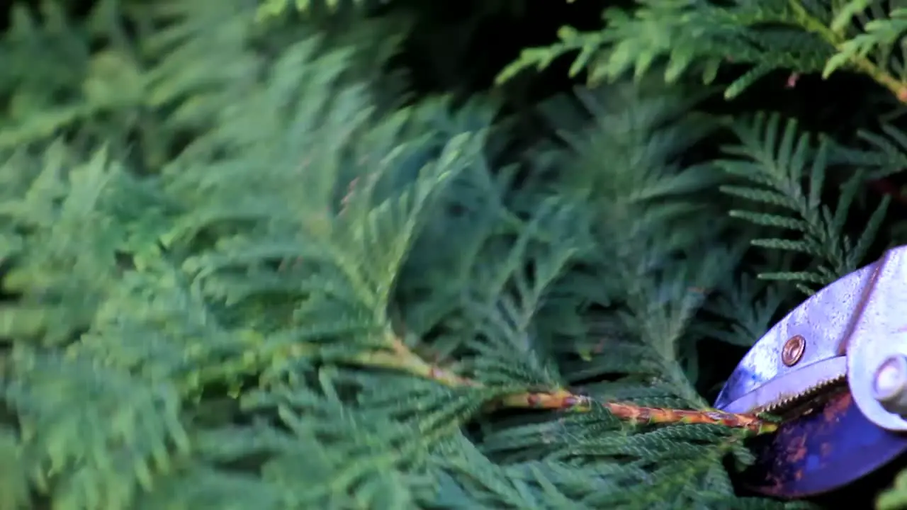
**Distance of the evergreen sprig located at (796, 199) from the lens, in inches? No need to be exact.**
Around 16 in

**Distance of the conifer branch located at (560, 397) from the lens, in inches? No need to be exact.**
Around 15 in

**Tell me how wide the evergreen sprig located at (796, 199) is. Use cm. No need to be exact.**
Around 4 cm

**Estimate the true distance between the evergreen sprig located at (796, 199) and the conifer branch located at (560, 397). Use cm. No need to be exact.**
Around 10 cm

